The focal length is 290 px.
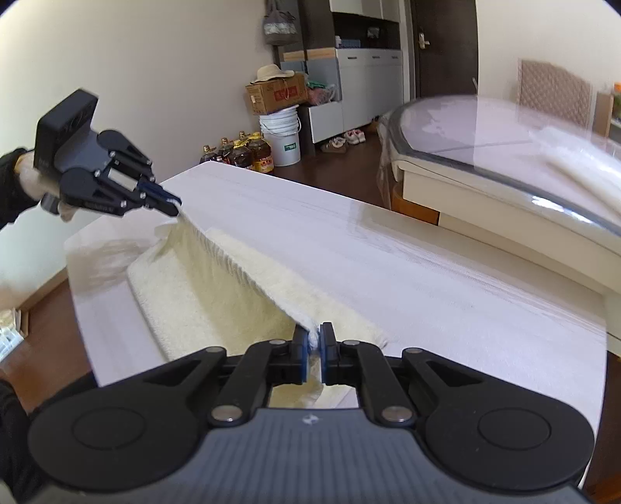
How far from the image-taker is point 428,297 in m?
0.247

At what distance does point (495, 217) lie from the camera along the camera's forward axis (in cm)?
25.5

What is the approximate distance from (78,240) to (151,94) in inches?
59.57

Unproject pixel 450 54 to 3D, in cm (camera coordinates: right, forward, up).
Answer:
(149.2, 221.4, 222.2)

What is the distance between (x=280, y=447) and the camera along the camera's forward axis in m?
0.046

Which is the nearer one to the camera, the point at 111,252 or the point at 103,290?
the point at 103,290

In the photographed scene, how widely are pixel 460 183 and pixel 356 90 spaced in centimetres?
249.8

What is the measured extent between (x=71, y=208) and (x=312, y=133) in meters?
2.136

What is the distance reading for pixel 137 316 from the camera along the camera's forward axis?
0.267 meters

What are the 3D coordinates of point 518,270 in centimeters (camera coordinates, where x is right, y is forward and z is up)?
(22.4, 25.2, -0.9)

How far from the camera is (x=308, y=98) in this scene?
201.4cm

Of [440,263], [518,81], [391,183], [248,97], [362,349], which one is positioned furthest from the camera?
[248,97]

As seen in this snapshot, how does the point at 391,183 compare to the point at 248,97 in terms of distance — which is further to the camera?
the point at 248,97

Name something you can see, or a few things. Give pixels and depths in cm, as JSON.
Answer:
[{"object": "table", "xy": [388, 264], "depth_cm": 28.8}, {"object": "cardboard box", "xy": [278, 93], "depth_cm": 181.5}, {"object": "towel", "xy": [217, 295], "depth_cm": 25.5}]

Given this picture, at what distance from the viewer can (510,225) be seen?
0.804 ft

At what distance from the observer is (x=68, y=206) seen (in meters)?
0.250

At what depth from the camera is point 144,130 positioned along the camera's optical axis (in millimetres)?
1492
